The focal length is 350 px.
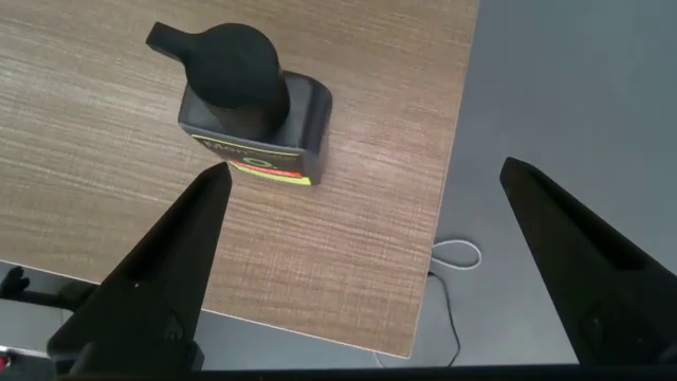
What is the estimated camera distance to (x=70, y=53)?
25.9 centimetres

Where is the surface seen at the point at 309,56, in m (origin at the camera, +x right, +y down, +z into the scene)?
(-0.023, -0.103, 0.267)

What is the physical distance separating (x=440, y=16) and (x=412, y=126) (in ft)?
0.313

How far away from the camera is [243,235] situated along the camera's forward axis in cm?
24.6

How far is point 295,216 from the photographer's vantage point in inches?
9.83

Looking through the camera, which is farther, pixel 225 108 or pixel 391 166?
pixel 391 166

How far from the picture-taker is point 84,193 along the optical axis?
9.69 inches

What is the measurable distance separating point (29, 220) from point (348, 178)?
230mm

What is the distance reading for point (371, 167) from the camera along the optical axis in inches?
10.15

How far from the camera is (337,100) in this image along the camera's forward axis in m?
0.264

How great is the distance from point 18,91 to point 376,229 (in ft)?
0.935

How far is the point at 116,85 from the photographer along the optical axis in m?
0.257

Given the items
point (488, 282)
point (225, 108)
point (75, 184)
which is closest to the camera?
point (225, 108)

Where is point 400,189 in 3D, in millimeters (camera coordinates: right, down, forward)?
(45, 1, 257)

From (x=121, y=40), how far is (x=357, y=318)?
273 mm

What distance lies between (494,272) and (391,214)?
2.763 feet

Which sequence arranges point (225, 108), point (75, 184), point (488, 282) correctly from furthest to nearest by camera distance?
point (488, 282)
point (75, 184)
point (225, 108)

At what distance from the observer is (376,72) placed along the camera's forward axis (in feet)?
0.879

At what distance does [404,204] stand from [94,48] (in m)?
0.264

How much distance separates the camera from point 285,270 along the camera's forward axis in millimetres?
243

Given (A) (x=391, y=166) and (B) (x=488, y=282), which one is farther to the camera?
(B) (x=488, y=282)

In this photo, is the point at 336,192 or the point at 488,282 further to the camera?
the point at 488,282

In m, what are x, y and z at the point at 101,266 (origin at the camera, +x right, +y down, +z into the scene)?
(-0.167, 0.054, 0.238)
